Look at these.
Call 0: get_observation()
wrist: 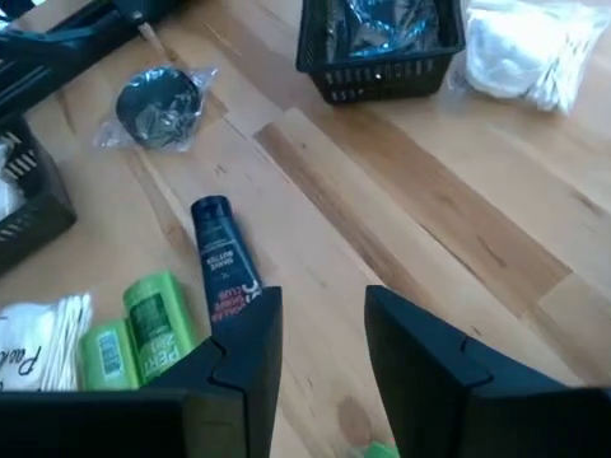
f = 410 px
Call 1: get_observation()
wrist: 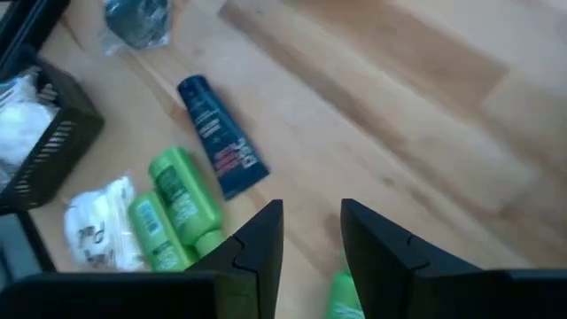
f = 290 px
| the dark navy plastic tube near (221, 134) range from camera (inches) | 9.1 |
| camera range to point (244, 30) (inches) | 10.1 |
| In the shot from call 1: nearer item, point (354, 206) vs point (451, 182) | point (354, 206) |
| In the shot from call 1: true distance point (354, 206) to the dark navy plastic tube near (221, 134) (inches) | 6.3 |
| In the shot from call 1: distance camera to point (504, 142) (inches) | 6.8 |
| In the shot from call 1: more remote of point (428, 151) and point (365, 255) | point (428, 151) |
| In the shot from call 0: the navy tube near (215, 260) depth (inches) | 10.8 |
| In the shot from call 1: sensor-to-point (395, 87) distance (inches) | 7.9 |
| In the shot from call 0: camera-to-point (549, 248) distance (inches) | 9.9 |
